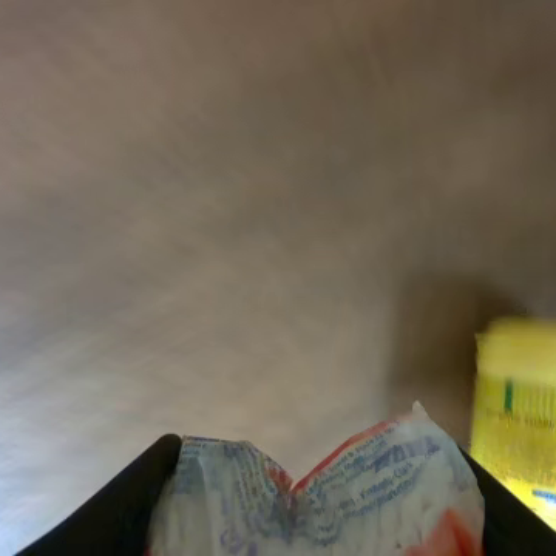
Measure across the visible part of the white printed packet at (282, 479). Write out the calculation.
True span ≈ 4.5 cm
Edges: (170, 479), (474, 479)
Span in pixels = 474 - 170 = 304 px
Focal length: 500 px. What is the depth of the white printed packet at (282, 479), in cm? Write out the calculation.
Depth = focal length × true span / span in pixels = 500 × 4.5 / 304 = 7.4 cm
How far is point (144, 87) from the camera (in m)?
0.21
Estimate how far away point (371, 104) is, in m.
0.22
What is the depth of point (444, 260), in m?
0.22
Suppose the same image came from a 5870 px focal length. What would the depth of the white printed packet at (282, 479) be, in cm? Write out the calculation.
Depth = focal length × true span / span in pixels = 5870 × 4.5 / 304 = 86.9 cm
